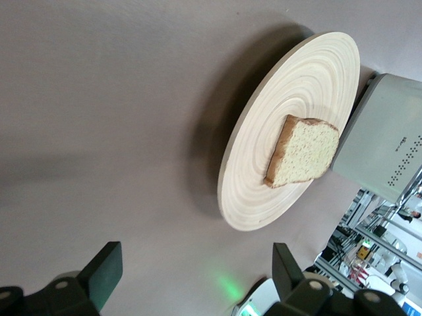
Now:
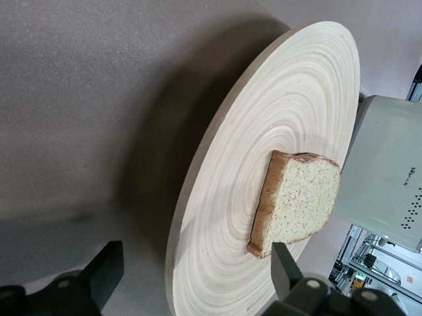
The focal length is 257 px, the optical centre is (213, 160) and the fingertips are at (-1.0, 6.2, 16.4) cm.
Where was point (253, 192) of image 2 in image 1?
[271, 142]
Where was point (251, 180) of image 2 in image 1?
[270, 133]
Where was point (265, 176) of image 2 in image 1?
[280, 131]
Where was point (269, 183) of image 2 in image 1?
[283, 137]
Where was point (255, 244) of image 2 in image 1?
[269, 178]
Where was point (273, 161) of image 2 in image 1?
[287, 122]
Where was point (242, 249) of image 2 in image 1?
[260, 181]
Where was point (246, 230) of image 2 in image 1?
[264, 168]
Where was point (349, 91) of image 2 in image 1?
[351, 74]
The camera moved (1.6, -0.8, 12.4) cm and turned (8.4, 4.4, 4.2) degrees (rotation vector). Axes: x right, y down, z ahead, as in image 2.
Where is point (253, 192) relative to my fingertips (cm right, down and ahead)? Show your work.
Match in image 1: (271, 142)
Lens distortion: small
With the camera's turn undone = (271, 142) rotated by (-8.4, -4.4, -4.2) degrees = (250, 176)
Shift in y = 176 - 192 = -16 px
Pixels from centre = 176 - 160 = 16 px
Depth = (focal length * move down - pixels from centre * move ahead) / shift = (257 * (-0.8) - 16 * 12.4) / (-16) = (-205.6 - 198.4) / (-16) = -404 / (-16) = 25.2 cm
Right of the camera = (x - centre x) * depth / focal length = (253 - 213) * 25.2 / 257 = 3.9 cm
Down from the camera = (y - centre y) * depth / focal length = (192 - 160) * 25.2 / 257 = 3.1 cm
From the fingertips = (right, down, depth) - fingertips = (3.9, 3.1, 25.2) - (-1.0, 6.2, 16.4) = (4.9, -3.1, 8.8) cm
Between the fingers? no
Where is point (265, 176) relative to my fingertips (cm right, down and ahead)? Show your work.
Match in image 1: (280, 131)
Lens distortion: small, but the shift is too small to rely on once the turn is undone
Depth by eye ~ 25.3 cm
Right of the camera = (x - centre x) * depth / focal length = (265 - 213) * 25.3 / 257 = 5.1 cm
Down from the camera = (y - centre y) * depth / focal length = (176 - 160) * 25.3 / 257 = 1.6 cm
From the fingertips = (right, down, depth) - fingertips = (5.1, 1.6, 25.3) - (-1.0, 6.2, 16.4) = (6.1, -4.6, 8.9) cm
Between the fingers? no
